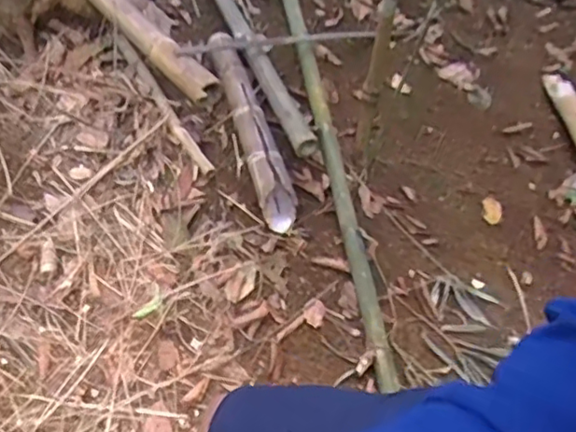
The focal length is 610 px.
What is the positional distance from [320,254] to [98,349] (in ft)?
2.056

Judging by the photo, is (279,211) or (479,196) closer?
(279,211)

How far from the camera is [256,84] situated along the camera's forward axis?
1994 mm

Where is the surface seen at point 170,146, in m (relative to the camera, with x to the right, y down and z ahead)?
(-0.358, -0.210, 1.832)

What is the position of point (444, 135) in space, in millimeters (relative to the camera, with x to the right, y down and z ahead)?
(513, -264, 2047)

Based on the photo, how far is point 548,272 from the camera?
1760mm

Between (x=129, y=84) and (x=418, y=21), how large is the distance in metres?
1.242

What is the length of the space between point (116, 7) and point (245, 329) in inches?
46.83

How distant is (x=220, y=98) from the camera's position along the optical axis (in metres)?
1.927

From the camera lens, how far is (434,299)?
1642 mm

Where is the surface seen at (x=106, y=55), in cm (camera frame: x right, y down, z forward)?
(-62.4, -55.4, 205.6)

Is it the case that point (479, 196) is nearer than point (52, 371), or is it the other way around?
point (52, 371)

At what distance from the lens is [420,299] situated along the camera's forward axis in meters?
1.634

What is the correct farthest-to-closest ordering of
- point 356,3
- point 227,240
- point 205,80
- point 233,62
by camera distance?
point 356,3 > point 233,62 > point 205,80 > point 227,240

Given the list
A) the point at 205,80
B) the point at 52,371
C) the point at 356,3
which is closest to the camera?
the point at 52,371

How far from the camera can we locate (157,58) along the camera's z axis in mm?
1870

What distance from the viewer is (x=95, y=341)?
57.17 inches

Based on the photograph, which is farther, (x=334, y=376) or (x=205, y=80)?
(x=205, y=80)

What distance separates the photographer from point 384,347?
1476mm

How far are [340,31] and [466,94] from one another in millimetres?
521

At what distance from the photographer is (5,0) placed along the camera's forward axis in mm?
2010

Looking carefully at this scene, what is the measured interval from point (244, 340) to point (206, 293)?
0.514ft

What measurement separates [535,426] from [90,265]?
145.1cm
